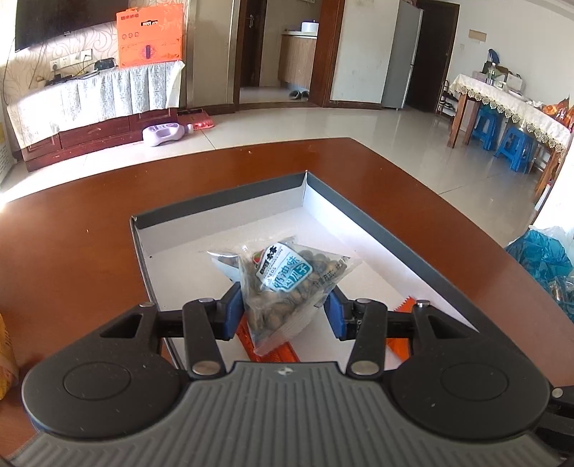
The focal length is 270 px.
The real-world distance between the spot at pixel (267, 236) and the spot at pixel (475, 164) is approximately eight feet.
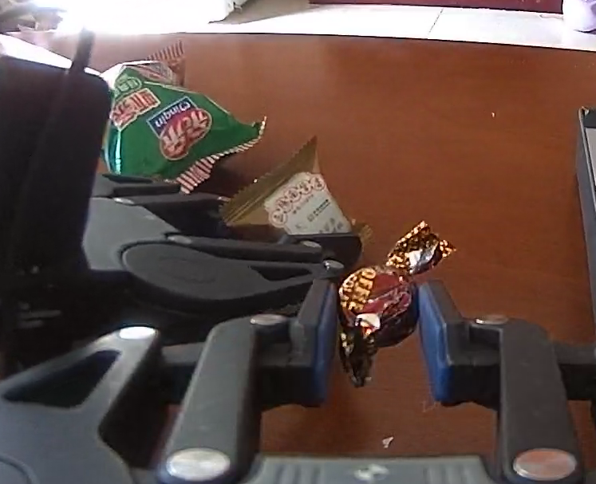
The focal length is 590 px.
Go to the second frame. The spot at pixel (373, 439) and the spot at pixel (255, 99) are one foot apart.
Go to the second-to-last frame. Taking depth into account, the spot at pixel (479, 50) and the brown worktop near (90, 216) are sixteen feet apart.
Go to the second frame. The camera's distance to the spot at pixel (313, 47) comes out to two feet.
